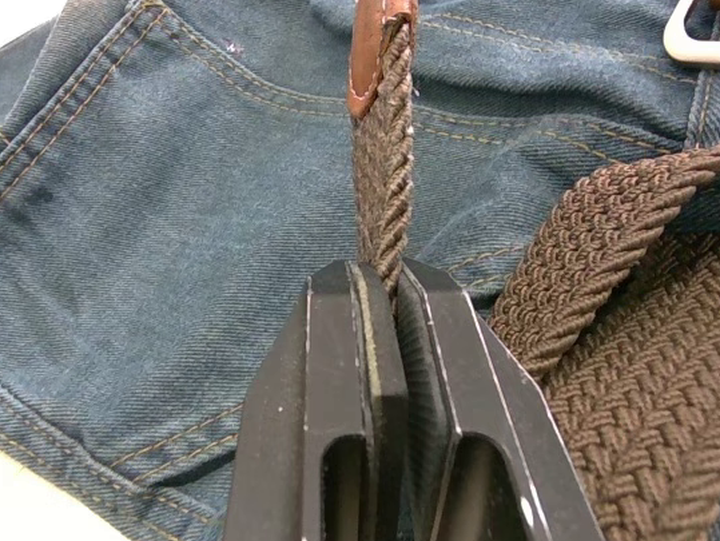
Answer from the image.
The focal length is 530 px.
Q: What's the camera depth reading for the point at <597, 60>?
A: 13.6 centimetres
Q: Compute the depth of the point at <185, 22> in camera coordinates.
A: 19.5 centimetres
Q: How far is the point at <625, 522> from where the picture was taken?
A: 7.0 centimetres
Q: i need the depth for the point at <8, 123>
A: 15.9 centimetres
